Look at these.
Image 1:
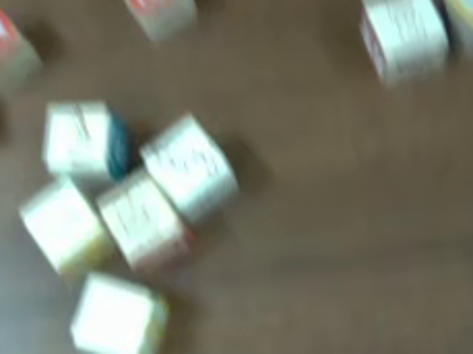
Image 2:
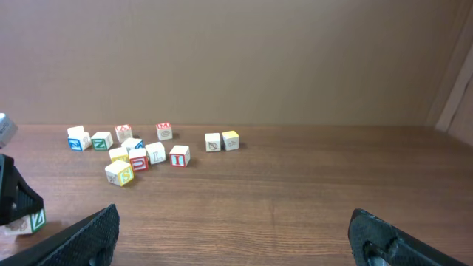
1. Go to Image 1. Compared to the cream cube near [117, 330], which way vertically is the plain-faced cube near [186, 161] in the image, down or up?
up
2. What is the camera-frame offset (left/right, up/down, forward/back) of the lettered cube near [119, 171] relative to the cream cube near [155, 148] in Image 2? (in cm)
3.8 to the left, 3.3 down, 6.8 back
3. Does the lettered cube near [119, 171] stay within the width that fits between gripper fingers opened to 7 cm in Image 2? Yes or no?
yes
